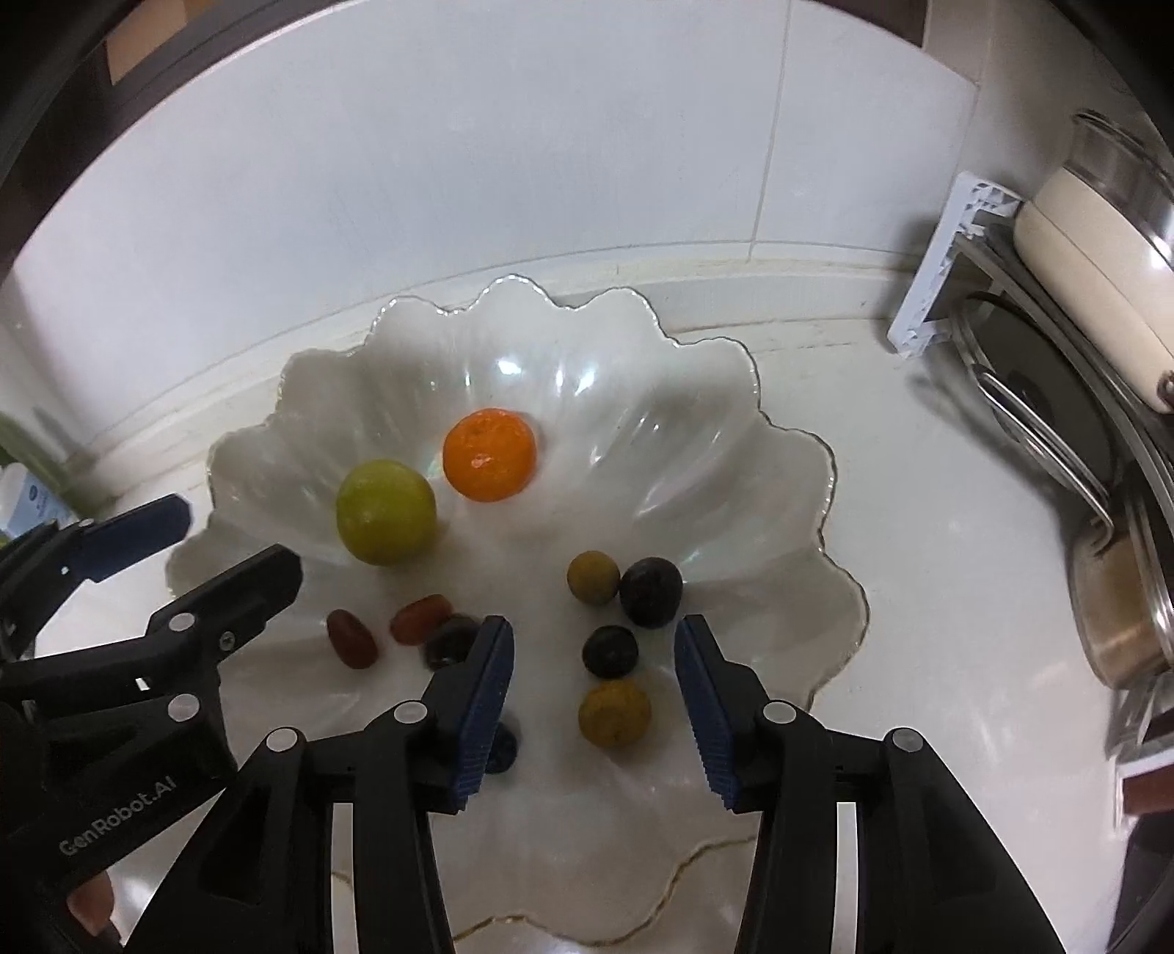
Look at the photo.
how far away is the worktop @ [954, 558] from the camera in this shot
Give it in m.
Approximately 0.207 meters.
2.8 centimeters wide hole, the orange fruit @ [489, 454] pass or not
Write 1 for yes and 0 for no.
0
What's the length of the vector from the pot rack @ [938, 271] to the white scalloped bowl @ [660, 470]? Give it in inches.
Approximately 9.6 inches.
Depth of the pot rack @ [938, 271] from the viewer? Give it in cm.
Approximately 20.6 centimeters.
